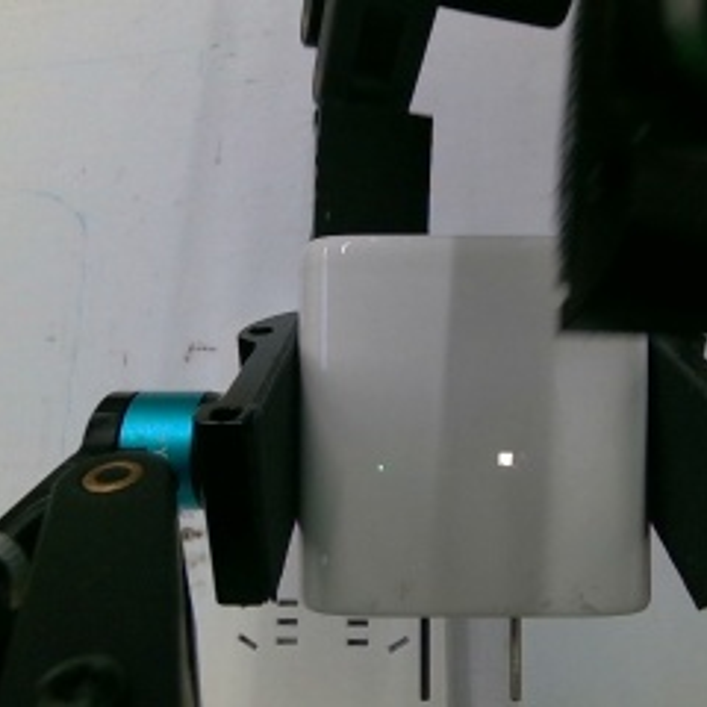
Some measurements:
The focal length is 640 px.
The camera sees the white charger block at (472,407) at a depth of 7.6 centimeters.
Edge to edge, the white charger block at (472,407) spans 4.1 centimeters.
